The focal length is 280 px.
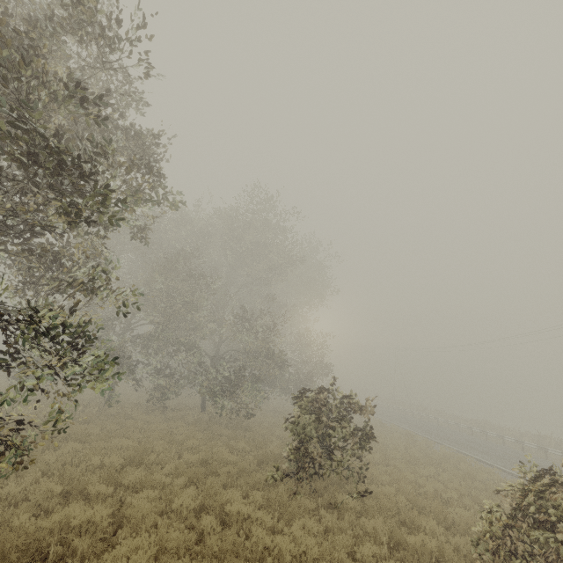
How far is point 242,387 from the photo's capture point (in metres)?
16.0

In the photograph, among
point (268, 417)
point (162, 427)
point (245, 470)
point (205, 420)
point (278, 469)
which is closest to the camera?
point (278, 469)

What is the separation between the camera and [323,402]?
9.91 meters

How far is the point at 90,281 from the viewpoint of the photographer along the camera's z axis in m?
5.45

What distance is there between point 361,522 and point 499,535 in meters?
3.26

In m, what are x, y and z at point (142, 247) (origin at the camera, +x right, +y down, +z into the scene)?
(-9.56, -2.32, 19.30)

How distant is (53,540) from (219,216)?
18778 millimetres

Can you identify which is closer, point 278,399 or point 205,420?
point 205,420

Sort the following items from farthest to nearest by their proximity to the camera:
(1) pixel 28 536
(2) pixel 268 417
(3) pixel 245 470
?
(2) pixel 268 417
(3) pixel 245 470
(1) pixel 28 536

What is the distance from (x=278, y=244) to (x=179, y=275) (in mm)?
7353

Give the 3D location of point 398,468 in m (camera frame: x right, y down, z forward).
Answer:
(5.45, 8.68, 13.07)

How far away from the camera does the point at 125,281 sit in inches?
824

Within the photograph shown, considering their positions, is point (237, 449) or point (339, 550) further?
point (237, 449)

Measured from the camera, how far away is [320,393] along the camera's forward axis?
10.4 m

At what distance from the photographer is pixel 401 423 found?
30.3 meters

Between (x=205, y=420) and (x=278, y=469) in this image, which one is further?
(x=205, y=420)

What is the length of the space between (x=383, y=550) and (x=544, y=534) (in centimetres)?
324

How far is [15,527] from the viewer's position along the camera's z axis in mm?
5375

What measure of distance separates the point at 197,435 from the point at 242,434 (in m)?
2.85

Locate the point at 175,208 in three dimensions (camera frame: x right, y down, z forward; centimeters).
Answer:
(-259, -179, 688)

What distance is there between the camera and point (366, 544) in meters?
6.79

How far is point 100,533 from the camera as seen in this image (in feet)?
19.3
